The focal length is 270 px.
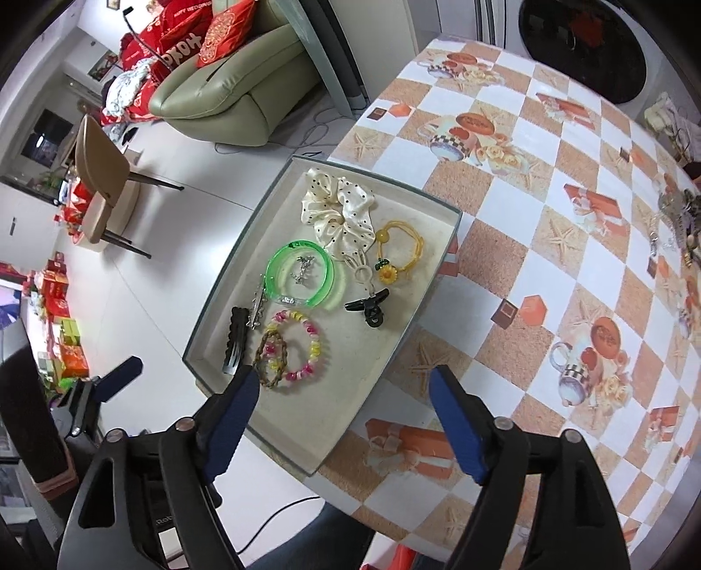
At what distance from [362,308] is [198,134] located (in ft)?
4.448

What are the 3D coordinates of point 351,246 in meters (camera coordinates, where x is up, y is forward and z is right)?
(0.054, 0.271, 0.008)

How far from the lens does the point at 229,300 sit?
320mm

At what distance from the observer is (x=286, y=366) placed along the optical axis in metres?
0.276

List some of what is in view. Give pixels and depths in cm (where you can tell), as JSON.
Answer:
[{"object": "green bangle", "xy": [300, 274]}, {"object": "cream dotted scrunchie", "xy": [337, 206]}, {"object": "cream bunny clip", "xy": [361, 272], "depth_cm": 27.2}, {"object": "beige tray", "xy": [442, 246]}, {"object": "orange checked cloth", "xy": [547, 219], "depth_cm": 22.3}]

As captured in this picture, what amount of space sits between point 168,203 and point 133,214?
0.535 metres

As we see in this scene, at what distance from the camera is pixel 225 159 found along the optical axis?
3.962 feet

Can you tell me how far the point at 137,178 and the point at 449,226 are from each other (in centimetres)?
162.8

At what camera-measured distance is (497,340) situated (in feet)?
0.739

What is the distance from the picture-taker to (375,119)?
1.008 ft

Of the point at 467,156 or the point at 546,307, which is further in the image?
the point at 467,156

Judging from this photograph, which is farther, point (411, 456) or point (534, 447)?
point (411, 456)

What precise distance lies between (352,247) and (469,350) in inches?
6.07

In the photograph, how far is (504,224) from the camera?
0.239m

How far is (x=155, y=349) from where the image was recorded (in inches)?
45.64

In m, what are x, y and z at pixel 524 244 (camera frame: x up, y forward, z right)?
(0.057, 0.229, 0.187)

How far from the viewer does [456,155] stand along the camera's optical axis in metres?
0.266
